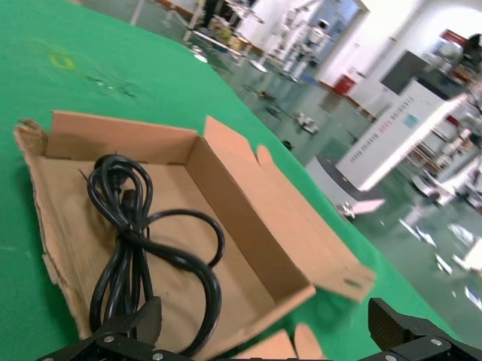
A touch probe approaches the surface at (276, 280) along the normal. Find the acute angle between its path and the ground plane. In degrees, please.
3°
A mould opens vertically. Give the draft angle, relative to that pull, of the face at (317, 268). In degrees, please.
75°
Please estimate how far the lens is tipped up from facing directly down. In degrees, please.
61°
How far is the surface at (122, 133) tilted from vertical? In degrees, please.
8°
